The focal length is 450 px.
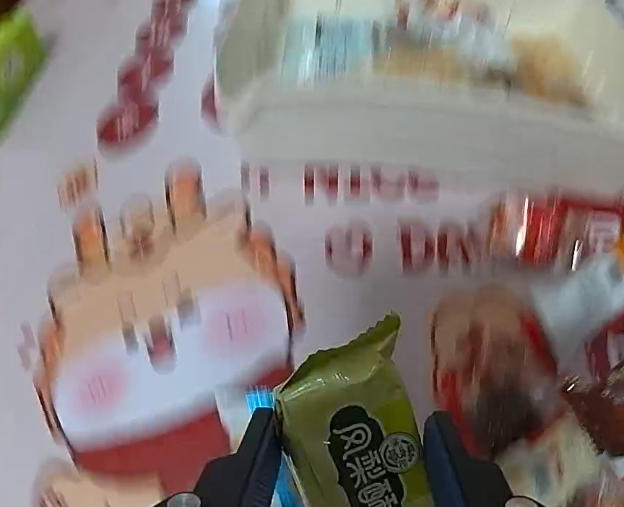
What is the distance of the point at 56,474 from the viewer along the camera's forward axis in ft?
0.694

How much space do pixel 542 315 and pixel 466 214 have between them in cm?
8.8

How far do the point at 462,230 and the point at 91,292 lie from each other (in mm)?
247

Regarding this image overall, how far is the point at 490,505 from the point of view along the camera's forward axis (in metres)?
0.069

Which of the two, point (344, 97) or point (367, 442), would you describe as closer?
point (367, 442)

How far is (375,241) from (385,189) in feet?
0.138

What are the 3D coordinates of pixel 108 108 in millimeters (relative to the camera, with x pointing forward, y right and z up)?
(349, -179, 131)

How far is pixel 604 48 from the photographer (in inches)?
12.00

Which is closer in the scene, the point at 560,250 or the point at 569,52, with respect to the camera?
the point at 560,250

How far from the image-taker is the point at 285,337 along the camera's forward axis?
9.82 inches

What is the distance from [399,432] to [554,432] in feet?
0.419

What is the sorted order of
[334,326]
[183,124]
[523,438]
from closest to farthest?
[523,438] → [334,326] → [183,124]

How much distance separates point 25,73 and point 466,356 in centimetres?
48.3

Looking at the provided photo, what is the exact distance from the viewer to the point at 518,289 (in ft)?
0.856

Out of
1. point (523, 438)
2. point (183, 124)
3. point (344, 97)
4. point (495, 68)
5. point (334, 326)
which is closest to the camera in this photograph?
point (523, 438)

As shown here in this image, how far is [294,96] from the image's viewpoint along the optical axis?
0.232 metres

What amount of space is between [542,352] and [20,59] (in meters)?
0.526

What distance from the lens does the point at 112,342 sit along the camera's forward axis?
250 millimetres

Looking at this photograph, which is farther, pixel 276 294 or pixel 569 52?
pixel 569 52

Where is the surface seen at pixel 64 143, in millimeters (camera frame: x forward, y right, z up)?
(333, -213, 100)

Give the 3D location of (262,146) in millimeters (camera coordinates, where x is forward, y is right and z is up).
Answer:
(280, -32, 69)

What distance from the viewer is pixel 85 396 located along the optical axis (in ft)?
0.769

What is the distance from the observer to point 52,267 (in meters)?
0.277
